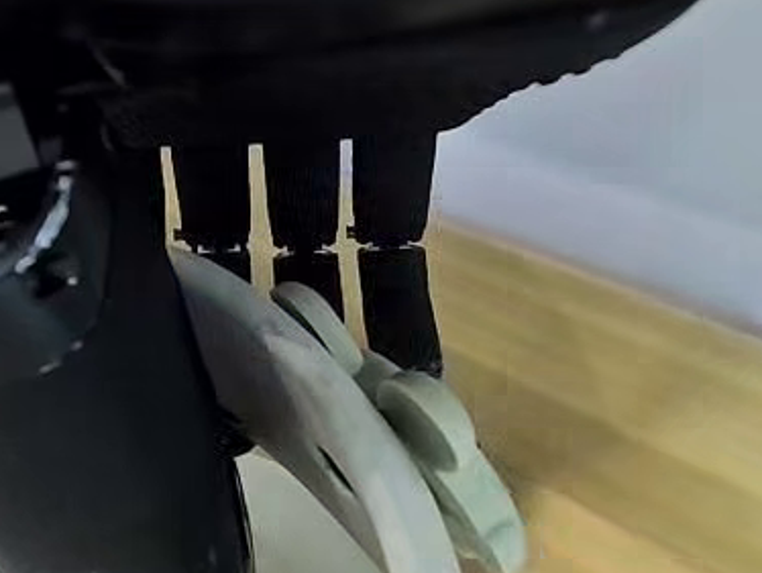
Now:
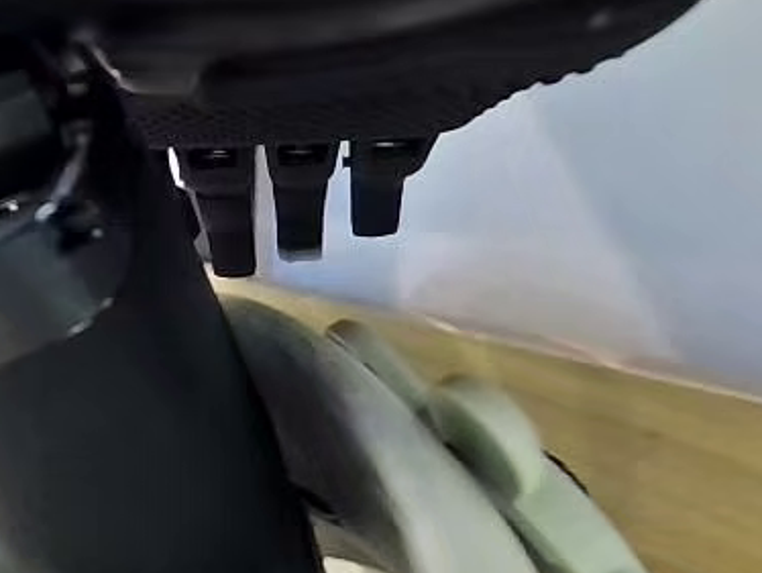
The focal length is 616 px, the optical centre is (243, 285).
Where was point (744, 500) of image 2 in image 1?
hidden
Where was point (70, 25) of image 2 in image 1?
on the gripper
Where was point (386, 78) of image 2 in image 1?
on the gripper
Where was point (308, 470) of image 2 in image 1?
on the gripper
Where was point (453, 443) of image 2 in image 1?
on the gripper
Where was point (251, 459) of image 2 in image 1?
on the gripper
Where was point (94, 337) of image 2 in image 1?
on the gripper
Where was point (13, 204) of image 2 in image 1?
on the gripper
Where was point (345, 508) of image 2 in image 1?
on the gripper
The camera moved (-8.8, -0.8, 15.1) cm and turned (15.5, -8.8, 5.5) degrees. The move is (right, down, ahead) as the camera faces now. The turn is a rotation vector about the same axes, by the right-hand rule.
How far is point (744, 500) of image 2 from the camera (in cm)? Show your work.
In image 1: hidden, so can't triangulate
Depth by eye ≈ 10.7 cm
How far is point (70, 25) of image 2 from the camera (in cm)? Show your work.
In image 1: it moves with the camera, so can't triangulate
Depth by eye ≈ 5.2 cm
